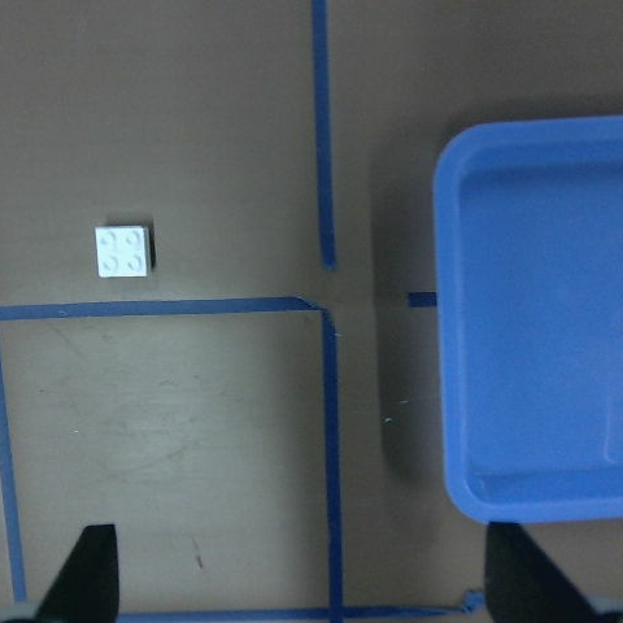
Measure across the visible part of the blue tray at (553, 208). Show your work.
True span ≈ 26.9 cm
Opposite edges: (552, 121), (552, 519)
Apparent span = 519 - 121 = 398 px
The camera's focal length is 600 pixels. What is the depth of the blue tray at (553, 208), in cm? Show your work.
Distance from the camera = focal length · true span / apparent span = 600 · 26.9 / 398 = 40.6 cm
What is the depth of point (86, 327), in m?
0.430
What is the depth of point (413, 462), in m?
0.445
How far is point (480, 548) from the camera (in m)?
0.456
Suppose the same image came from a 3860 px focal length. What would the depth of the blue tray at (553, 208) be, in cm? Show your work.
Distance from the camera = focal length · true span / apparent span = 3860 · 26.9 / 398 = 260.9 cm
